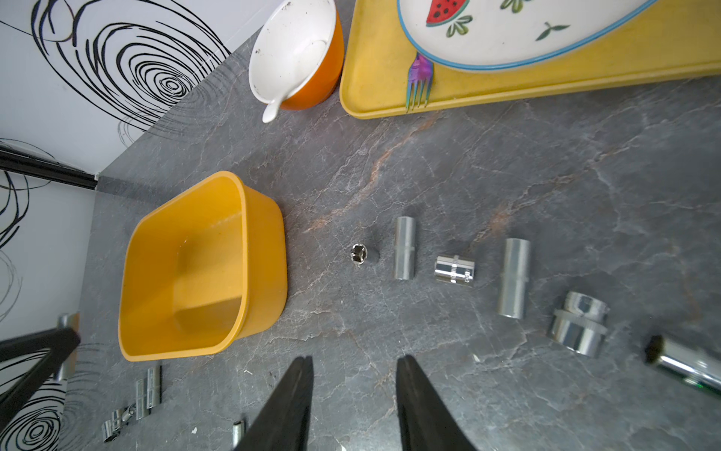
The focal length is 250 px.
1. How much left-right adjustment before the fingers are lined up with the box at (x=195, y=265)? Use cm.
left 22.9 centimetres
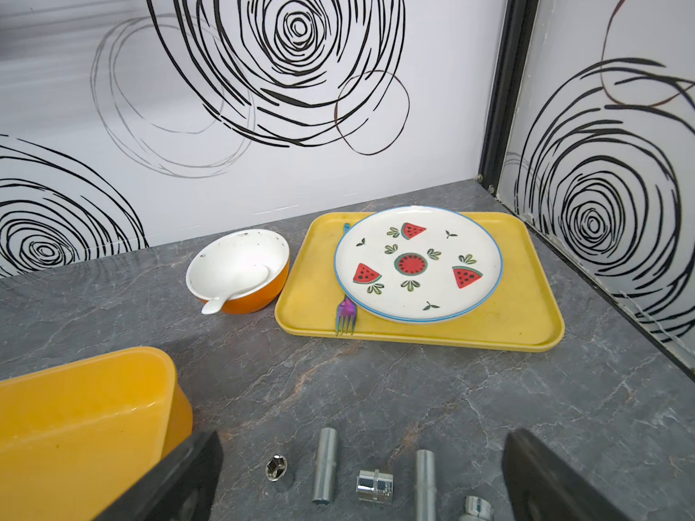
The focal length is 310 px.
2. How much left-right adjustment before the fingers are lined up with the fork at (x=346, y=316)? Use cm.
left 1.9 centimetres
